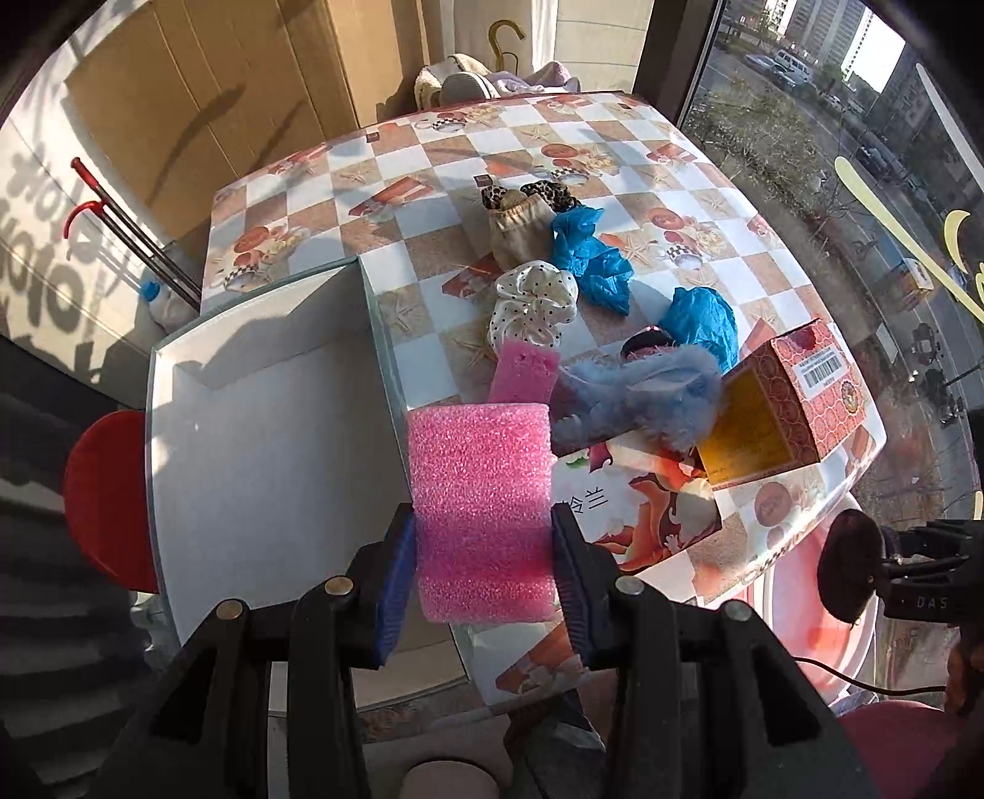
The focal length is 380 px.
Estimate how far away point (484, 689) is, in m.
0.237
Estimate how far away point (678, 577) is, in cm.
26.0
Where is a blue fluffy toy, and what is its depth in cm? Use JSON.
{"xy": [640, 400], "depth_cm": 23.4}
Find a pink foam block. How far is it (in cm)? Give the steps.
Position in the image: (480, 511)
Opposite edges: (415, 517), (550, 511)
Size in pixels = √((550 - 415)² + (517 - 511)²) = 135 px
Real size ≈ 4.1 cm
Depth = focal length × real size / size in pixels = 380 × 4.1 / 135 = 11.5 cm
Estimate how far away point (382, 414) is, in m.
0.307
